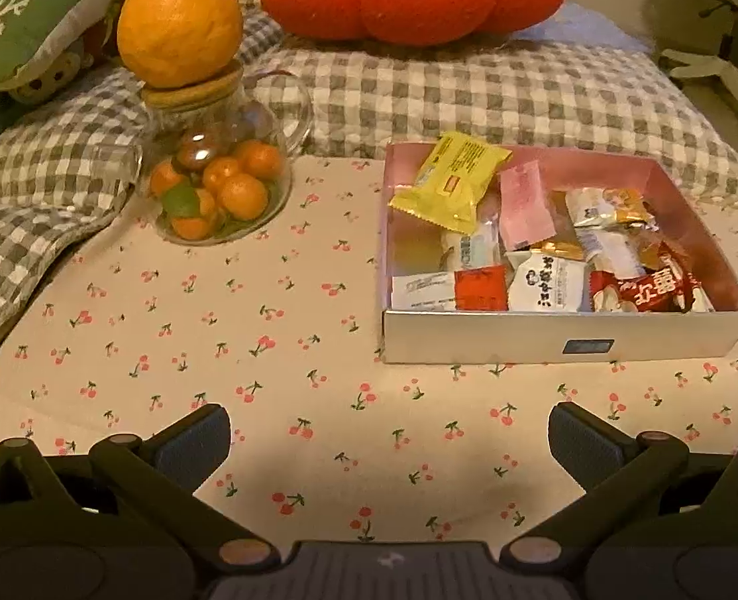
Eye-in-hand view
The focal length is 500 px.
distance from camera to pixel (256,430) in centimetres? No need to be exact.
Maybe 27cm.

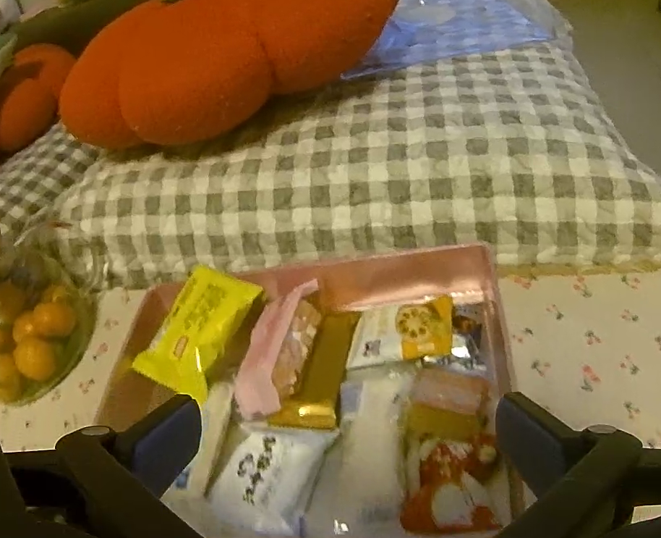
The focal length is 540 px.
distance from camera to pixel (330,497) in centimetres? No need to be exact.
Maybe 28cm.

